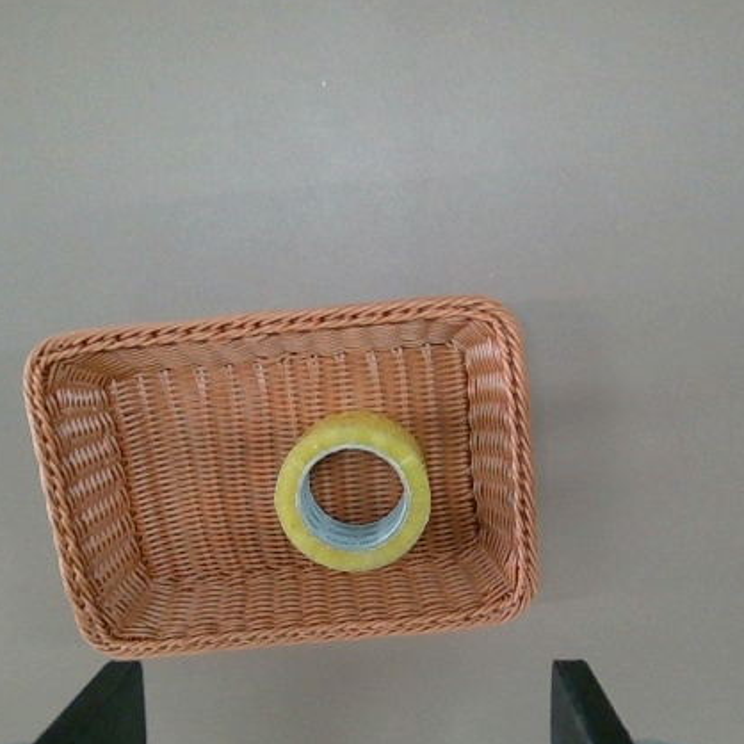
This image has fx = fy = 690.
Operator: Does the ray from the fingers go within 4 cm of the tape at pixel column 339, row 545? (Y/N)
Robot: N
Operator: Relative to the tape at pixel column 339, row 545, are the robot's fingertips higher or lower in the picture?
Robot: In the picture, the robot's fingertips appear lower than the tape at pixel column 339, row 545.
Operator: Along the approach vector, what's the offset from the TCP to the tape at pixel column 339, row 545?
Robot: Looks like 0.344 m.
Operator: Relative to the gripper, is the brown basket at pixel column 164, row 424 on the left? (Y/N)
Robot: Y
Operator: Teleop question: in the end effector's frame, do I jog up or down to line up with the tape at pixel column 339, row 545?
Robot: Shift down.
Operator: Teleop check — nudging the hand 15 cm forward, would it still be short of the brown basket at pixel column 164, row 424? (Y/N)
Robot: Y
